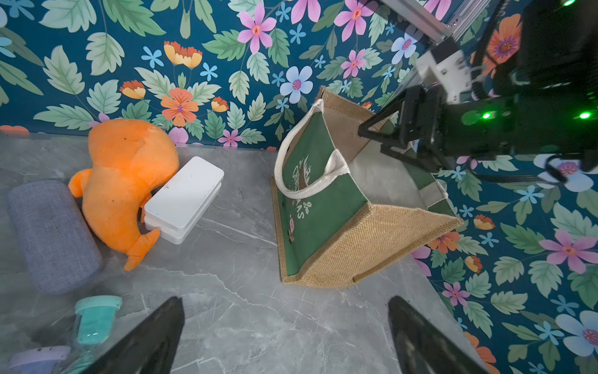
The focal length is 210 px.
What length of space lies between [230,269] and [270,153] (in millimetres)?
316

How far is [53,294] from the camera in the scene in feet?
0.829

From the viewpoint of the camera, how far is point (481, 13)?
1.600 ft

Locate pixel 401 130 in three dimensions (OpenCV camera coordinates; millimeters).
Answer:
(132, -63, 245)

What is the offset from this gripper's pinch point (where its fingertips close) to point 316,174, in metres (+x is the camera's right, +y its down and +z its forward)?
(0.039, -0.069, 0.207)

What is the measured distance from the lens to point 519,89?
0.630 ft

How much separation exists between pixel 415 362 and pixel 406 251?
0.321m

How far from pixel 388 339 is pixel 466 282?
0.317 metres

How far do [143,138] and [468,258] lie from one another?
30.64 inches

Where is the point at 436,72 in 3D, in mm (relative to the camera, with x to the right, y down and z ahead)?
(189, -138, 267)

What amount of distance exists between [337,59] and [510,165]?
45.4 centimetres

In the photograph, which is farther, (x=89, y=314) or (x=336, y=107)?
(x=336, y=107)

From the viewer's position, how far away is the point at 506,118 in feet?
0.642

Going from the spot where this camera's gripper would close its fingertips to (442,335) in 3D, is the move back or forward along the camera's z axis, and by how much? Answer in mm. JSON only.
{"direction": "back", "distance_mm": 25}

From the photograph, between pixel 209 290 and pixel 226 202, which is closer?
pixel 209 290

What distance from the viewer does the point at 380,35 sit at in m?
0.471

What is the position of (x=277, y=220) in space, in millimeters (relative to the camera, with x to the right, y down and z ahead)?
(-26, 66, 455)

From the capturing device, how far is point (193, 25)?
1.120ft

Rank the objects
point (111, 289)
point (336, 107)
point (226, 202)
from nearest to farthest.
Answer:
point (111, 289) < point (336, 107) < point (226, 202)

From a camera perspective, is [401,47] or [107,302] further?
[401,47]

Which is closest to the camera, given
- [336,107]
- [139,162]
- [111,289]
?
[111,289]

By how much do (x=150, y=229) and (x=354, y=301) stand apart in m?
0.400

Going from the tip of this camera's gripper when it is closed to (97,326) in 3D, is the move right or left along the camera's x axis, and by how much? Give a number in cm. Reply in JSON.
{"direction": "left", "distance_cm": 21.8}

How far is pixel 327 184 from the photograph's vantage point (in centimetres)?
27.7

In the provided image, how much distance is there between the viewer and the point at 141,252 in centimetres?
30.3

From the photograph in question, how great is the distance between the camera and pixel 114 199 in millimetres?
290

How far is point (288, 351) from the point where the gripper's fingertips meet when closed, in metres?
0.298
